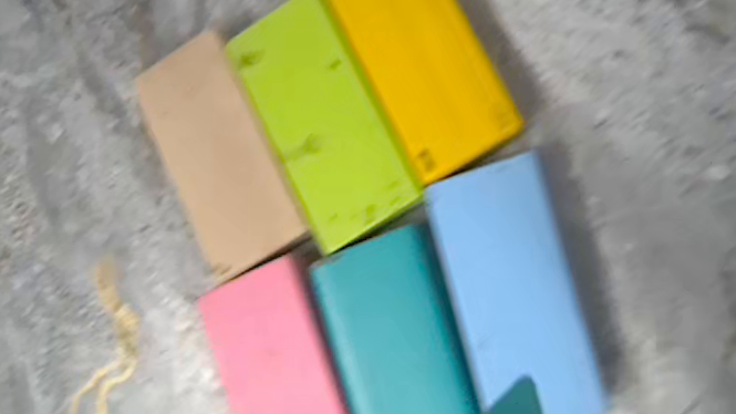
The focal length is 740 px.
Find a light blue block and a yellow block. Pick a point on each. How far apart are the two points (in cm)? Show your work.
Light blue block: pixel (494, 221), depth ≈ 18.2 cm
Yellow block: pixel (449, 105), depth ≈ 18.7 cm
Gap across the image ≈ 2.9 cm
Depth gap = 18.7 - 18.2 = 0.5 cm
Straight-line distance = √(gap across the image² + depth gap²) = √(2.9² + 0.5²) = 2.9 cm
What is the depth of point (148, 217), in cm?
21.4
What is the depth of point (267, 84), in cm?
19.6
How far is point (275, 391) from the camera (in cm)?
18.9
